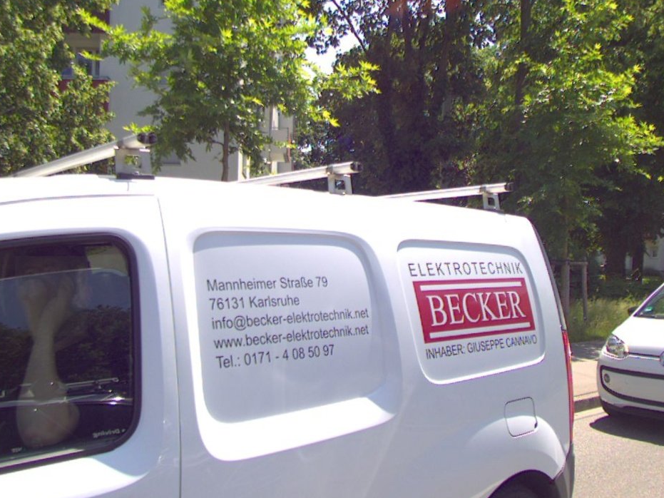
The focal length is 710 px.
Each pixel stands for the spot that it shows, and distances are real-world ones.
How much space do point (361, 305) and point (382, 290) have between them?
0.43 ft

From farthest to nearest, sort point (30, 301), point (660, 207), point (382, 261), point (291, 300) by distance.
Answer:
point (660, 207) → point (382, 261) → point (291, 300) → point (30, 301)

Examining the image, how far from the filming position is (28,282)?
67.6 inches

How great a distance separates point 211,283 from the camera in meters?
2.07

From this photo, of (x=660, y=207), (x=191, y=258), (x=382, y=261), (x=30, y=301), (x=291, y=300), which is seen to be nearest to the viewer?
(x=30, y=301)

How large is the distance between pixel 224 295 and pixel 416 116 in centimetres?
1552

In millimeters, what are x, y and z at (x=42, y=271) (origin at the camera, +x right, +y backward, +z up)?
(-740, -1772, -56)

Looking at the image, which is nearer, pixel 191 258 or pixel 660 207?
pixel 191 258

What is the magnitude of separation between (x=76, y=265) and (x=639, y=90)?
25.8 meters

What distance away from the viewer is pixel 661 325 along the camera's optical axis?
6.86 metres

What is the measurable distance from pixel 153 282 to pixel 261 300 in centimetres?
41

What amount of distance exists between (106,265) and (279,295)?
528 mm

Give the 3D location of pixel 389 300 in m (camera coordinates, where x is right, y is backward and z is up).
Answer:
(0.21, -2.55, -0.18)

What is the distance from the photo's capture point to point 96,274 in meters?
2.09

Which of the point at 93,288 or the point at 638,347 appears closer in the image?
the point at 93,288

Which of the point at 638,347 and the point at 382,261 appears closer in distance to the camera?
the point at 382,261

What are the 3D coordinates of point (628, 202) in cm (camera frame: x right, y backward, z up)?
(1018, -2494, 154)

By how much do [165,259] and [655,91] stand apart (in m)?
25.9

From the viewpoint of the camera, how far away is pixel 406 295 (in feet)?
8.47

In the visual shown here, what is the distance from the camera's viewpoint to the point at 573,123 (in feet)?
41.4

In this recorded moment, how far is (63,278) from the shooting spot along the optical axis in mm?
1998

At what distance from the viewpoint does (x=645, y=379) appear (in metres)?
6.54

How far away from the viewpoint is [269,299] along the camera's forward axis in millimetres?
2178
